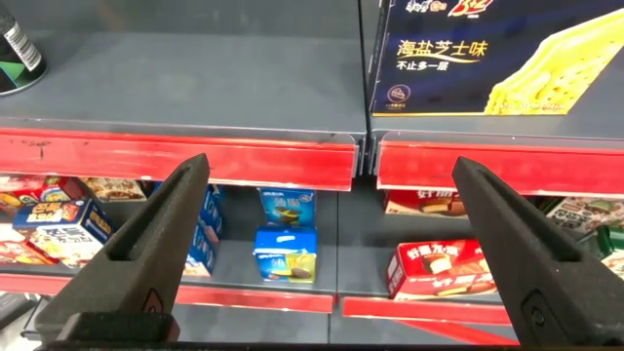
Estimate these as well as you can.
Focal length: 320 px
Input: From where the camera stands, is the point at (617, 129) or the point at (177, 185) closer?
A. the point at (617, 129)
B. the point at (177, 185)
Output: B. the point at (177, 185)
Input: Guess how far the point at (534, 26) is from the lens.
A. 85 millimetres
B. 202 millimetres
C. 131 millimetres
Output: B. 202 millimetres
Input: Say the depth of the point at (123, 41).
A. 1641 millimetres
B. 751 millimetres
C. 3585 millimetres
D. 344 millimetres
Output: D. 344 millimetres
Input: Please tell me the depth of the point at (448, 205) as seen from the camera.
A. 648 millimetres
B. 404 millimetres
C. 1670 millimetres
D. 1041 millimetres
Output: A. 648 millimetres
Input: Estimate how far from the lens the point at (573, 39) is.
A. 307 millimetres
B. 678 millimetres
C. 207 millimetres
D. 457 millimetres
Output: C. 207 millimetres
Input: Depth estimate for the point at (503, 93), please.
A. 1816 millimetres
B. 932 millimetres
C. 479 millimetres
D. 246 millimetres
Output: D. 246 millimetres
